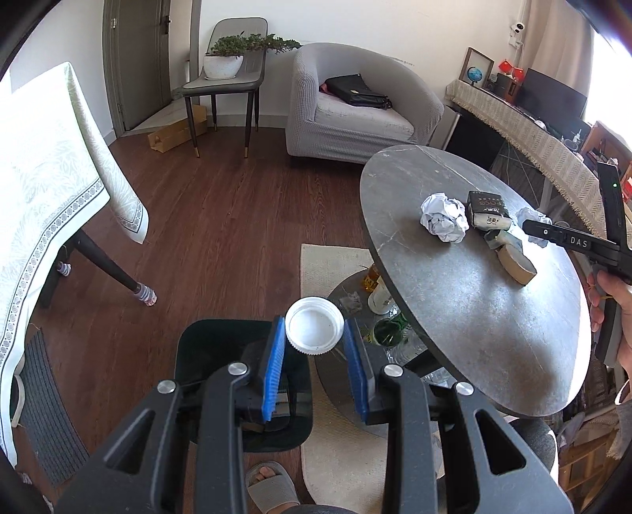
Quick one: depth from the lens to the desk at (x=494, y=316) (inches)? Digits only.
7.1
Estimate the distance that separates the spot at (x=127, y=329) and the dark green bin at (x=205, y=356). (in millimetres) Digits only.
386
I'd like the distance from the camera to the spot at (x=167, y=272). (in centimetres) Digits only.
73.2
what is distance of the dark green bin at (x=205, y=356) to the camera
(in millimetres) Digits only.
448
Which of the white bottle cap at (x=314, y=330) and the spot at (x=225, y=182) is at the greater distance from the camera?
spot at (x=225, y=182)
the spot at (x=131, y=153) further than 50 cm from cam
Yes.
